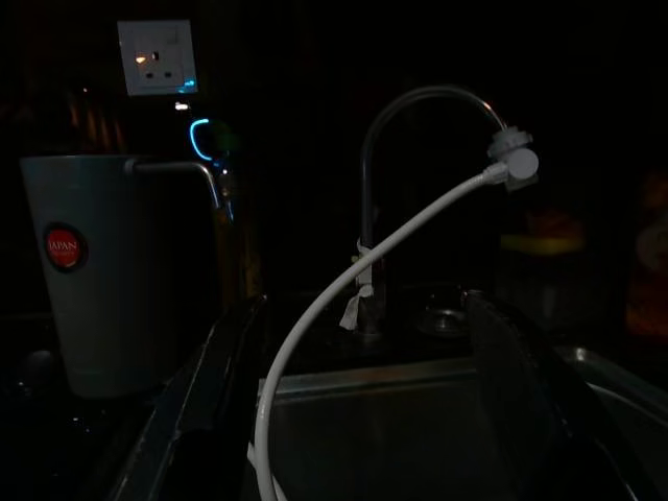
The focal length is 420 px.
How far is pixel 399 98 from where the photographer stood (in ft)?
1.492

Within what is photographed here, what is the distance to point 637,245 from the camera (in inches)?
19.48

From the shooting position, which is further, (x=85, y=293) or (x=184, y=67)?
(x=184, y=67)

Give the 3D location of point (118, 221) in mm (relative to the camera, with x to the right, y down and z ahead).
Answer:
(-208, -16, 392)

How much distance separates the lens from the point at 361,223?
1.663 feet

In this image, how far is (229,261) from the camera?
1.546ft

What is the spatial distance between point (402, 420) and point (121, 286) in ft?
1.038

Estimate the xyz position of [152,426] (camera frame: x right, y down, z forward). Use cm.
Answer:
(-2.9, 2.9, 6.5)

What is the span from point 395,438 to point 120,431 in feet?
0.859

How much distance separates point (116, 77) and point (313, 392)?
430 mm

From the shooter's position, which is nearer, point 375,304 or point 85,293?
point 85,293

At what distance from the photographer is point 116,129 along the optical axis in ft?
1.656

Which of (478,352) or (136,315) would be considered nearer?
(478,352)

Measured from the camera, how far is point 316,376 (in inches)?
18.78

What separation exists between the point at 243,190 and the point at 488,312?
40.6cm

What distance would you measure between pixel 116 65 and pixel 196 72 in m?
0.091

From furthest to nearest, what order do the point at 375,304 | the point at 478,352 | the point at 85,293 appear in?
the point at 375,304 → the point at 85,293 → the point at 478,352

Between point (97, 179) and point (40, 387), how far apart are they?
0.235 metres

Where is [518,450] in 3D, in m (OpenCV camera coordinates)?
(0.032, 0.039, 0.076)

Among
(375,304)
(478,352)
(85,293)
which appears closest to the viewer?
(478,352)

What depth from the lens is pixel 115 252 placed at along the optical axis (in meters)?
0.394

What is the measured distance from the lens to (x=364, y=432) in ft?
1.419

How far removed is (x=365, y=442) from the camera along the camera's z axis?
421 mm
